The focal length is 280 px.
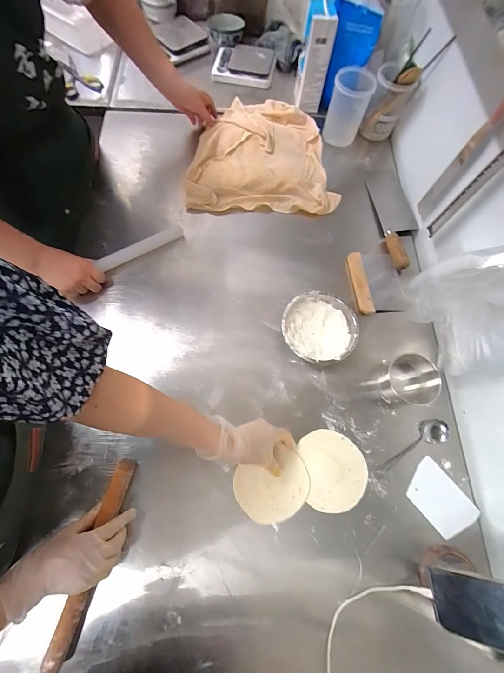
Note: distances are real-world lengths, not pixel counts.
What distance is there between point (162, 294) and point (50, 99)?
39.7cm

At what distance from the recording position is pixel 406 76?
2.125 feet

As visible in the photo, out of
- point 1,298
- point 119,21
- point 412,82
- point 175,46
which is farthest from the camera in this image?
point 175,46

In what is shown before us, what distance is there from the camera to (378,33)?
25.51 inches

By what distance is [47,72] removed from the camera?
18.63 inches

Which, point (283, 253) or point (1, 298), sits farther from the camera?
point (283, 253)

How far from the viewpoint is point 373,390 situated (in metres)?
0.632

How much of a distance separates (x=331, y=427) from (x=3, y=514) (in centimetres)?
51.2

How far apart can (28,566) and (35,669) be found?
2.042 ft

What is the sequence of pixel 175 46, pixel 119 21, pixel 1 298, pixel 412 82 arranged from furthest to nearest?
pixel 175 46 > pixel 412 82 > pixel 119 21 > pixel 1 298

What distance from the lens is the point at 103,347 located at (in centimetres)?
33.0

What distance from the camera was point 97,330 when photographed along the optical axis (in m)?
0.313

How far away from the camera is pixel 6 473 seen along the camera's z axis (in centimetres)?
38.6

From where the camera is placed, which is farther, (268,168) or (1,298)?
(268,168)

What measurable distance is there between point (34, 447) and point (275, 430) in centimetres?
38.4

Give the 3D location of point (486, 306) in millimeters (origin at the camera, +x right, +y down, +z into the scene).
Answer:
(389, -51, 466)

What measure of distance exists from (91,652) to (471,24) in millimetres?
1289

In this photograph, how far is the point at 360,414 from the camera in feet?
1.847

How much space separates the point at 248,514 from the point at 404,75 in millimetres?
989

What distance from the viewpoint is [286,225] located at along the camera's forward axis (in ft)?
2.286

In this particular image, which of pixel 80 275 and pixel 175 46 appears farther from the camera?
pixel 175 46

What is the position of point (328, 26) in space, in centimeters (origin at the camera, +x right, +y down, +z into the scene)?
(17.1, -69.6, 63.2)

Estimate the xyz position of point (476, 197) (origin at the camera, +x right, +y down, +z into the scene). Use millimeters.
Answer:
(404, -250, 505)
